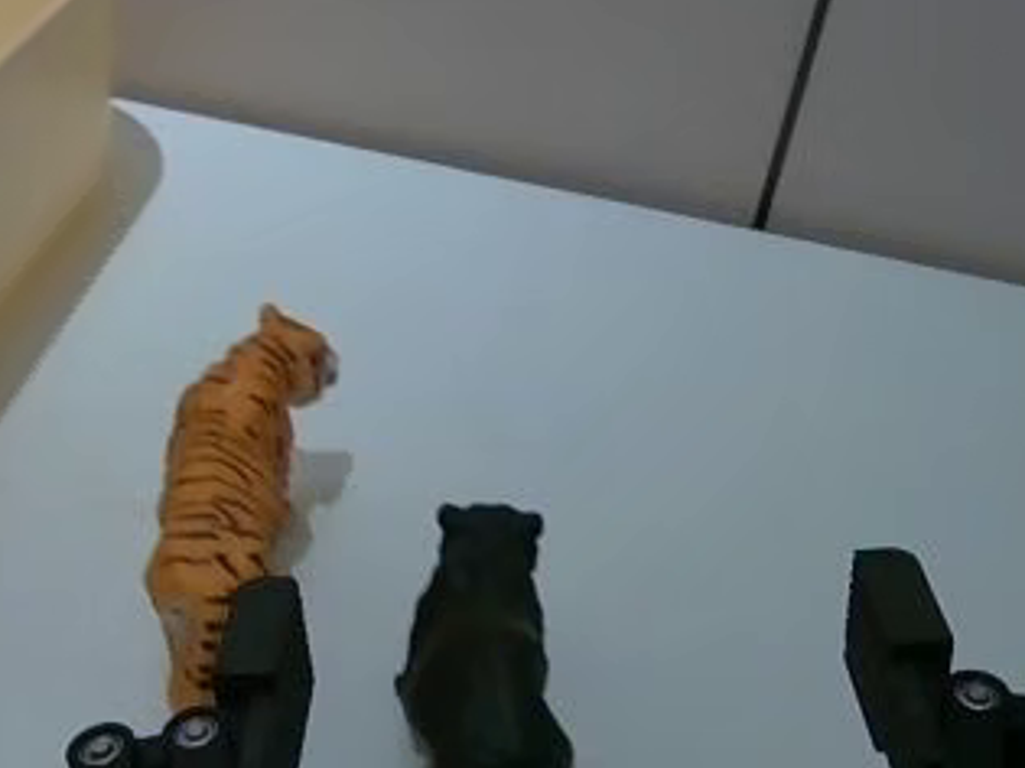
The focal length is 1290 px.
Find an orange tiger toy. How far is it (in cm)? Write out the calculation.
Pixel: (229, 447)
Edges: (168, 488), (279, 526)
Size in pixels = √((279 − 168)² + (526 − 488)²) = 117 px
Actual size ≈ 2.2 cm
Depth = focal length × actual size / size in pixels = 1290 × 2.2 / 117 = 24.3 cm
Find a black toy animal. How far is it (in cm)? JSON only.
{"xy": [473, 675], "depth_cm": 23.9}
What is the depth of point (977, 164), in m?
0.434
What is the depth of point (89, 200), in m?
0.399
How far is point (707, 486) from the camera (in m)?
0.350
